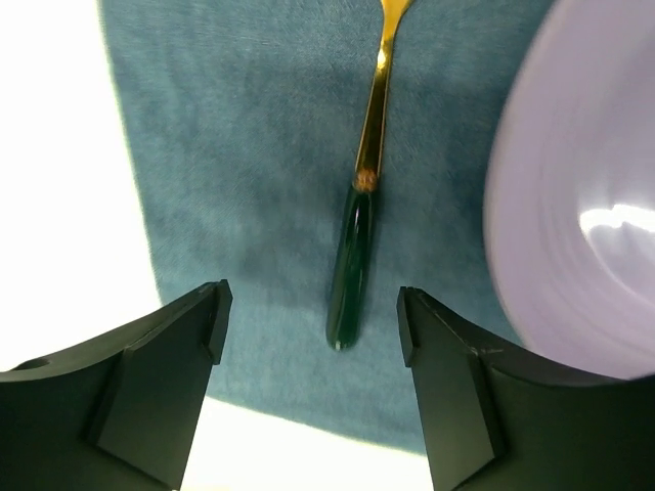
1. In the photo, does the cloth located at (x=244, y=94) appear to the left of the hand? Yes or no?
yes
2. do i go right to grab the plate located at (x=569, y=193)? Yes or no?
yes
3. How far must you still advance to be level with the plate located at (x=569, y=193)?
0.8cm
